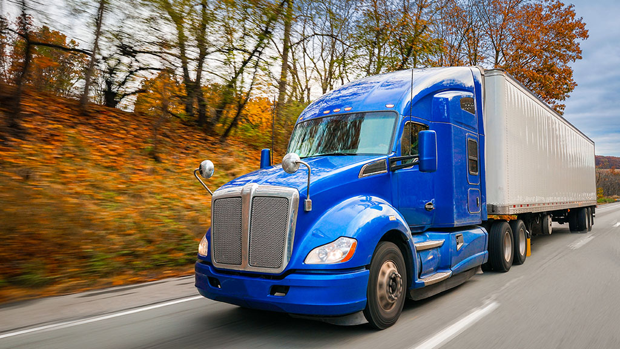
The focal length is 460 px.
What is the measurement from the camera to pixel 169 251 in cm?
870

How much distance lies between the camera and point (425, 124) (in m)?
6.41

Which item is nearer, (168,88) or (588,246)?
(588,246)

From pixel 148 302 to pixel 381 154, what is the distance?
3590mm

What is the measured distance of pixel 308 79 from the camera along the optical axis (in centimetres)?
2098

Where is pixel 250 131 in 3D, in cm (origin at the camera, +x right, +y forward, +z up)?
(-242, 1859, 176)

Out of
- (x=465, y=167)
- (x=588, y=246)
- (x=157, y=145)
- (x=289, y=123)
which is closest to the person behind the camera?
(x=465, y=167)

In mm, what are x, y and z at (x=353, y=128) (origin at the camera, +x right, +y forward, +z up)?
(573, 5973, 597)

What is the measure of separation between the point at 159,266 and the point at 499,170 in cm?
639

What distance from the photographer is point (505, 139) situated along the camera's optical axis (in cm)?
840

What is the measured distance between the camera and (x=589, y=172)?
18594 mm

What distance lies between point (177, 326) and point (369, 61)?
1805 cm

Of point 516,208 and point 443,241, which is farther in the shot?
point 516,208

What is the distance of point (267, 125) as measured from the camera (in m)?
19.3

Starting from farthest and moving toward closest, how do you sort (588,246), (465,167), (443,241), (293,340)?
(588,246), (465,167), (443,241), (293,340)

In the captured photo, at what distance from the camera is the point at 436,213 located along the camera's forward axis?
6.31 metres

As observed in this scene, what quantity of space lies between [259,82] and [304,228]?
12838 mm

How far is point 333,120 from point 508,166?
4059 millimetres

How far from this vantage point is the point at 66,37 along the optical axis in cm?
1214

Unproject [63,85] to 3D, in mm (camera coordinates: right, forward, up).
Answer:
(-7327, 13617, 2658)

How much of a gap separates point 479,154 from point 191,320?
556cm

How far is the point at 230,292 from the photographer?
14.9ft

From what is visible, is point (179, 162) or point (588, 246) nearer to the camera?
point (588, 246)
